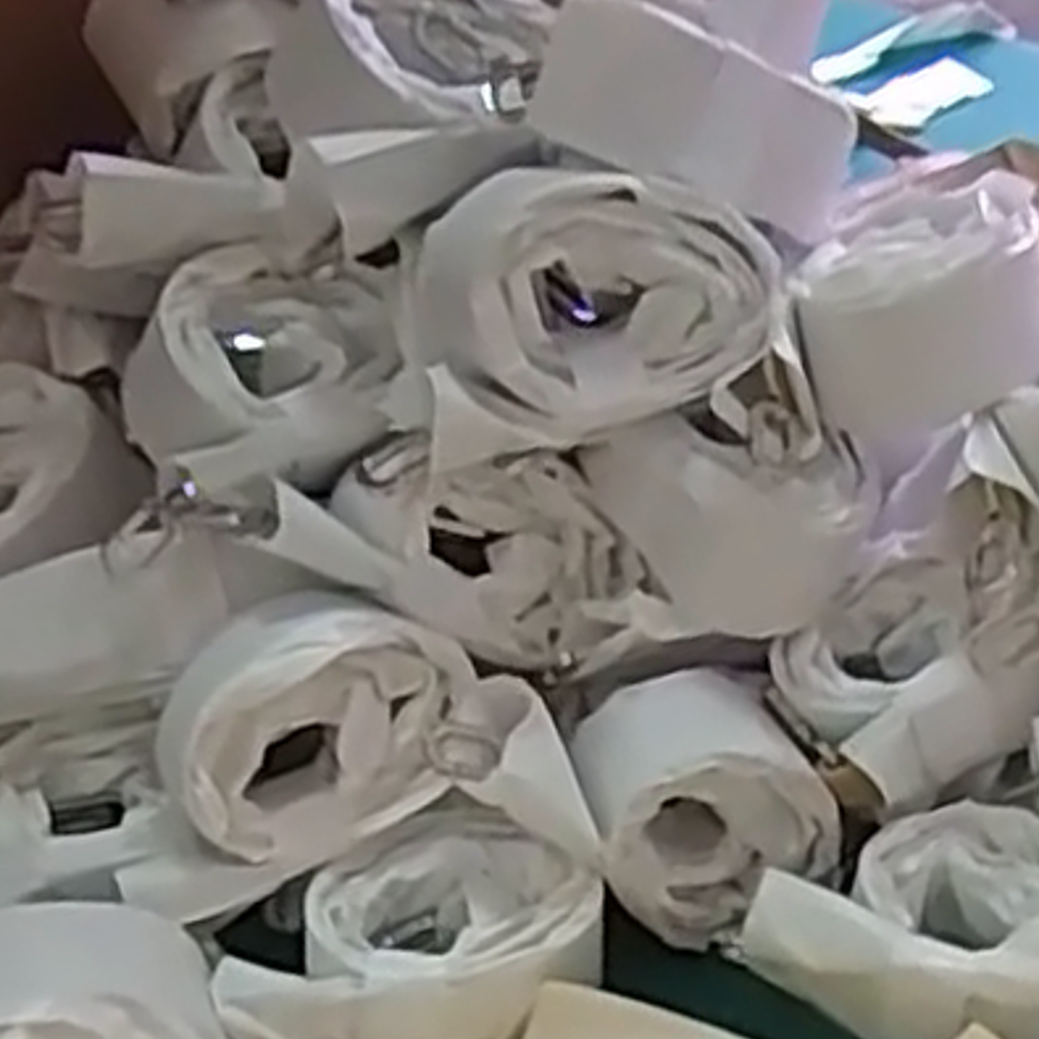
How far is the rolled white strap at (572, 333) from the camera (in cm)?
51.0
